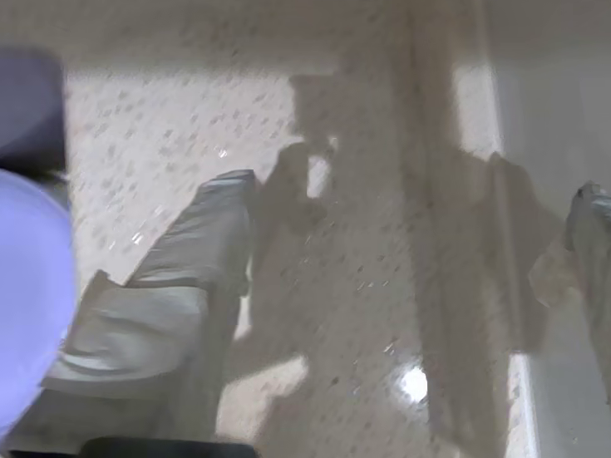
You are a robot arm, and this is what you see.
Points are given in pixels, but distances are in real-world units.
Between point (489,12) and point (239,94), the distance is 11 centimetres.
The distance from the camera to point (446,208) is 23 centimetres.
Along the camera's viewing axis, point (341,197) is 24 centimetres out.
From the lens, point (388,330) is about 23 centimetres away.
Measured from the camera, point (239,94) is 24 centimetres away.
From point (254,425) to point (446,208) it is 12 centimetres.
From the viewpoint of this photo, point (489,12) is 22 centimetres away.
